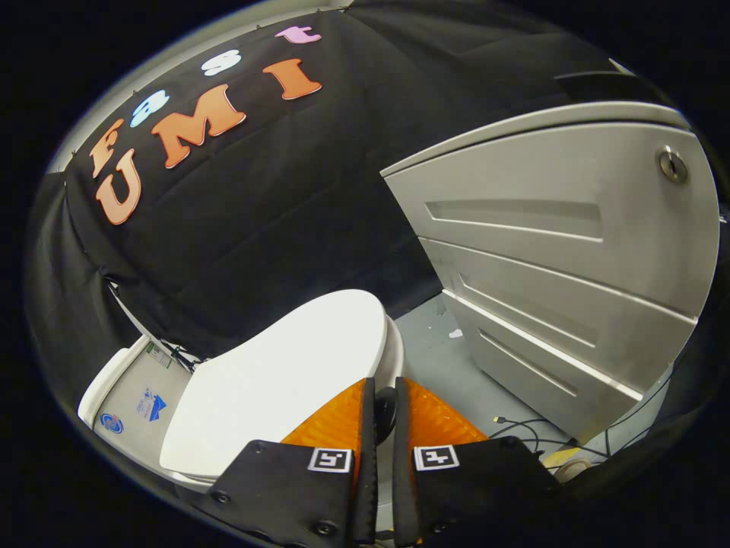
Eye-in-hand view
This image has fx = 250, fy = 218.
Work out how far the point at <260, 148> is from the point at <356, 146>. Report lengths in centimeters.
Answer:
37.4 centimeters.
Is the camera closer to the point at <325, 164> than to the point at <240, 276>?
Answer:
Yes.
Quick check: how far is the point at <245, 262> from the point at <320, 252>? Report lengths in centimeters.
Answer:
34.4 centimeters.
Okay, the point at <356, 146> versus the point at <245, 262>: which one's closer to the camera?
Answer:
The point at <356, 146>.
